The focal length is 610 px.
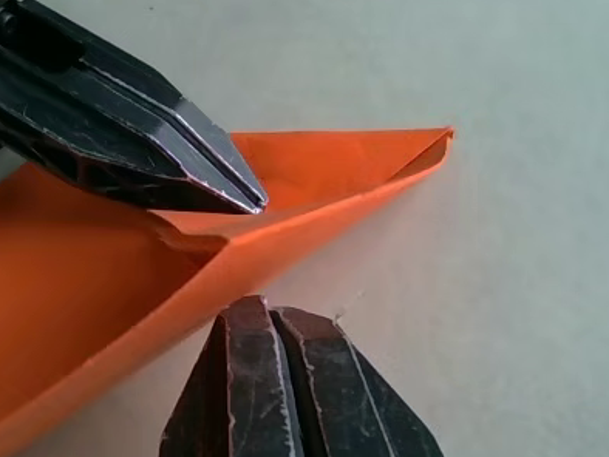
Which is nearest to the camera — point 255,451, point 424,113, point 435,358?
point 255,451

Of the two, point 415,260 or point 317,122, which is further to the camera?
point 317,122

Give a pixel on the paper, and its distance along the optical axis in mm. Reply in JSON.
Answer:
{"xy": [44, 298], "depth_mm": 130}

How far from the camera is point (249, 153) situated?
0.155 m

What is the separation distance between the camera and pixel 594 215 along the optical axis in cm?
13.8

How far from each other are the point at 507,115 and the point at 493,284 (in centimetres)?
4.5

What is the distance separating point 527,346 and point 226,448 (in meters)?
0.084

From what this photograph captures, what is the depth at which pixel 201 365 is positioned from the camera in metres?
0.077

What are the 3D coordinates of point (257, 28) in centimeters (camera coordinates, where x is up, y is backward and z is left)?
(5.8, -17.8, 1.4)

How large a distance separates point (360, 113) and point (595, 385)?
0.081 meters

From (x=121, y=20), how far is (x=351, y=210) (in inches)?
4.17

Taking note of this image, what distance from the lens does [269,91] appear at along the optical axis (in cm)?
16.5

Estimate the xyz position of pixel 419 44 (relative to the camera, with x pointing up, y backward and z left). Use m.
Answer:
(0.049, -0.167, -0.030)

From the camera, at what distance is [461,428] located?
0.393ft

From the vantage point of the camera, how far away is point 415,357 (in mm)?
127

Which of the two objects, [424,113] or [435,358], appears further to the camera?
[424,113]

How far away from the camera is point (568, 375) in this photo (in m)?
0.123

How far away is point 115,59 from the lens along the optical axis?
0.442 feet
